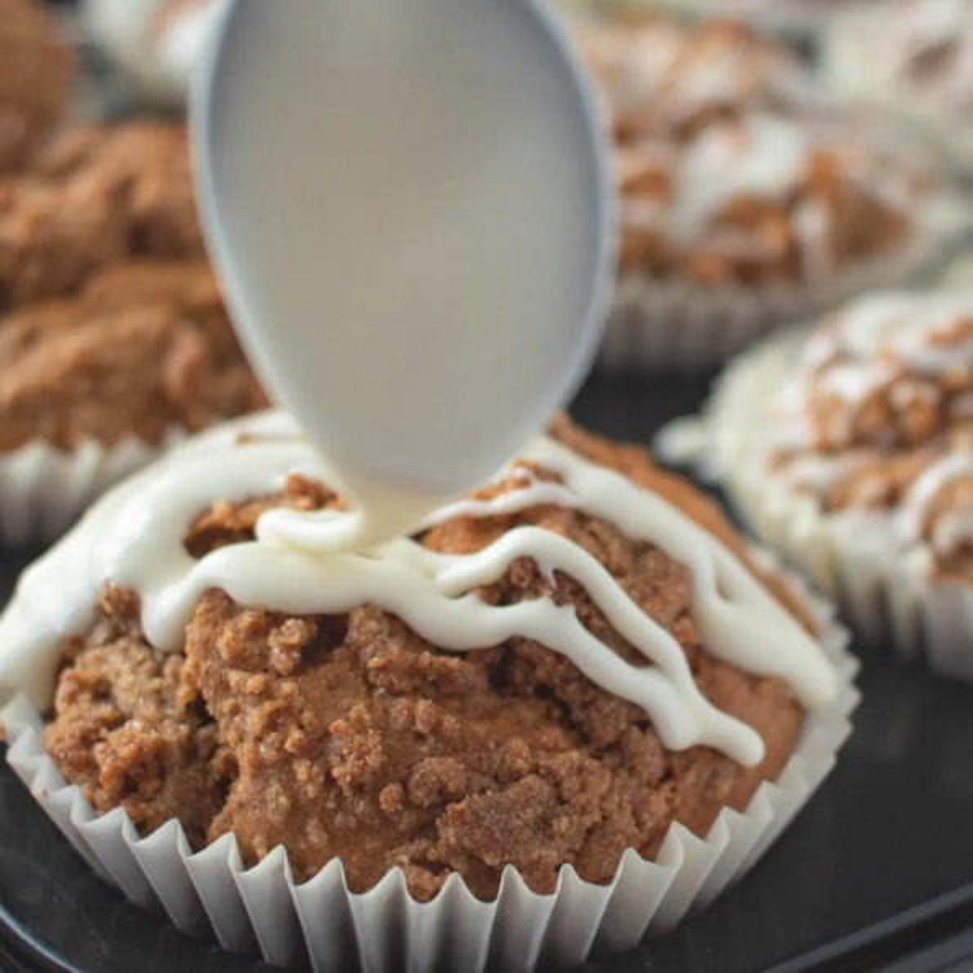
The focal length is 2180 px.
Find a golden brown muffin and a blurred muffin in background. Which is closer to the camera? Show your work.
Golden brown muffin: at (412, 717), depth ≈ 18.2 cm
Blurred muffin in background: at (749, 192), depth ≈ 28.2 cm
Depths: 18.2 < 28.2
Closer: golden brown muffin
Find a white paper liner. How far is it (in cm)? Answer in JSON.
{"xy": [746, 309], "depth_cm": 27.4}
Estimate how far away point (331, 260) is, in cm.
17.0
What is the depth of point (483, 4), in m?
0.17
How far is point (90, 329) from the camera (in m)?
0.24
